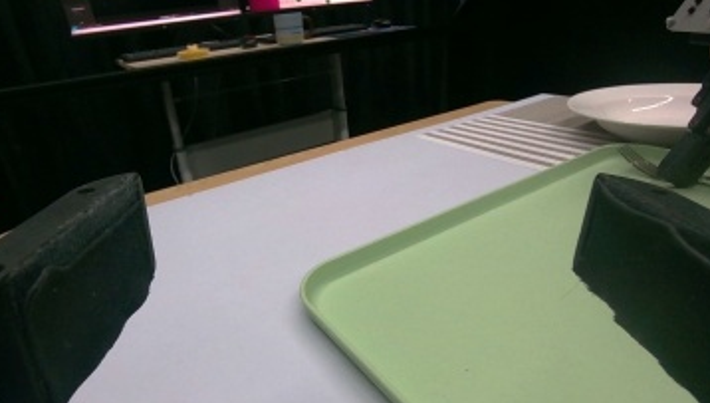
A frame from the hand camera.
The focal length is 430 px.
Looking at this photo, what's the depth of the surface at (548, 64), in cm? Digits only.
93

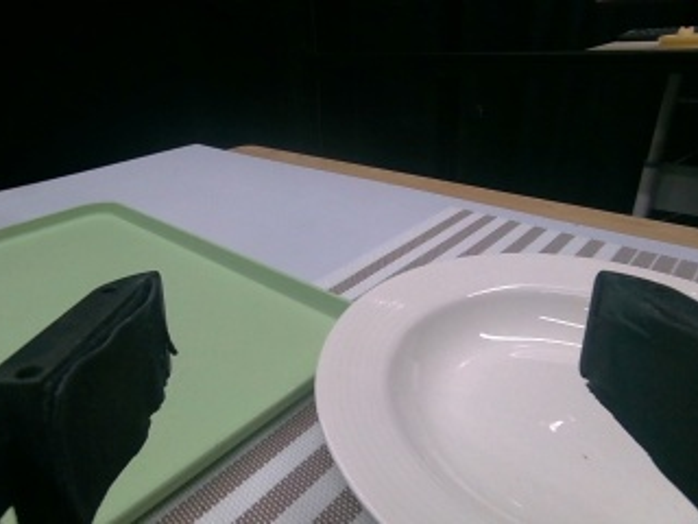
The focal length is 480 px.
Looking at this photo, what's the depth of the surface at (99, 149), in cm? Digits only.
87

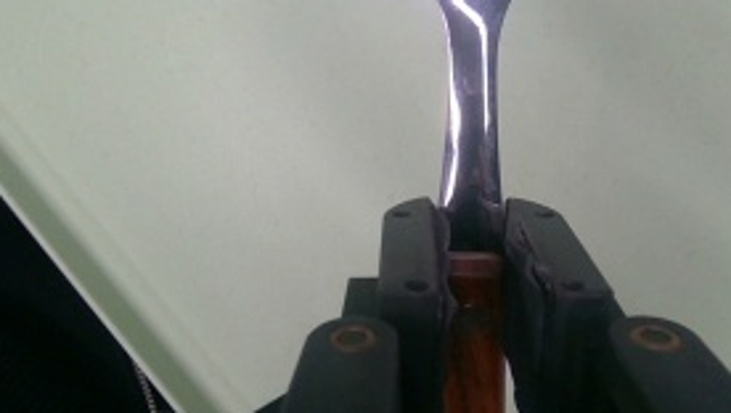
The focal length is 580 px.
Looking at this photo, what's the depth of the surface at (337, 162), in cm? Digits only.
21

